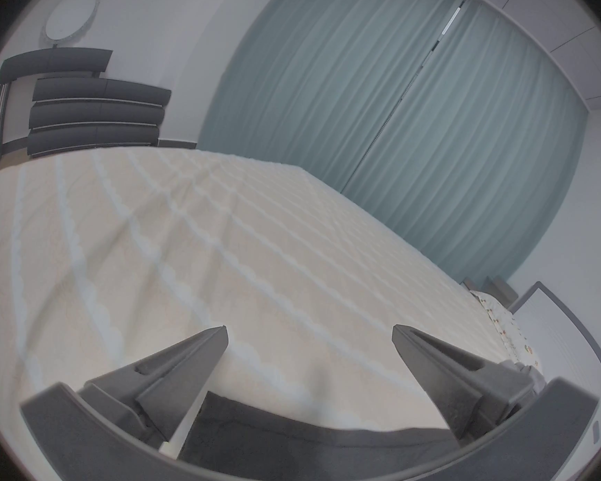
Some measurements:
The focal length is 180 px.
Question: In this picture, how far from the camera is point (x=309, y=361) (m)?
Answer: 0.153

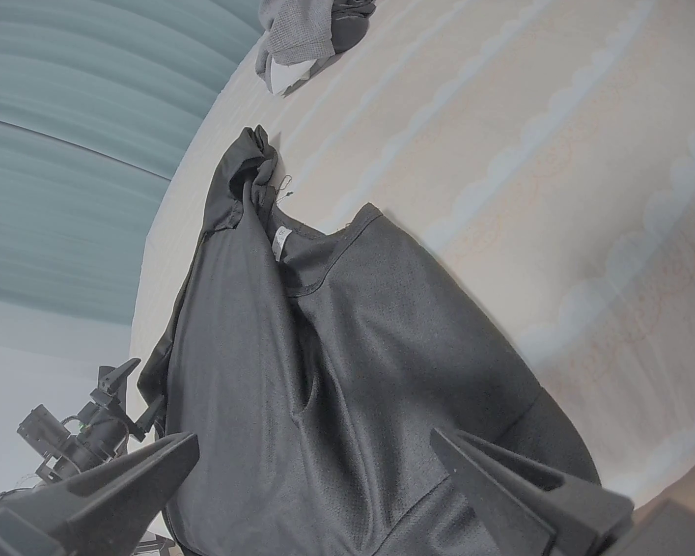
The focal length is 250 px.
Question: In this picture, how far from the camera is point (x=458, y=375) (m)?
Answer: 0.105

